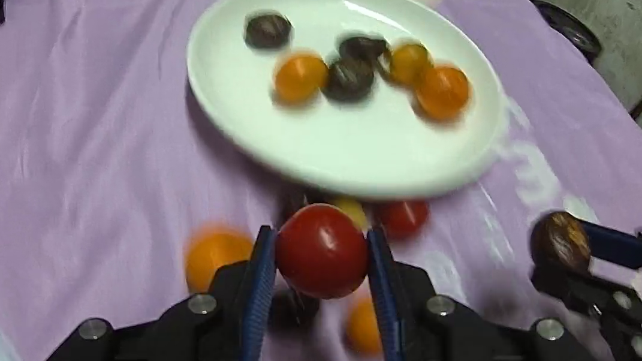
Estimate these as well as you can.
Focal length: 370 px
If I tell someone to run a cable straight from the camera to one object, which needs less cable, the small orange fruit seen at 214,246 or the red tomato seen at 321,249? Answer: The red tomato.
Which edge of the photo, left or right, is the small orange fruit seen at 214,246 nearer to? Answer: Left.
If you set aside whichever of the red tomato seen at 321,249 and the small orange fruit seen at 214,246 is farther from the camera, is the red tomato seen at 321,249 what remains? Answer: Yes.
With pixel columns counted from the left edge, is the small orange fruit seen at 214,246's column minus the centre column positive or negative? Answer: Negative.
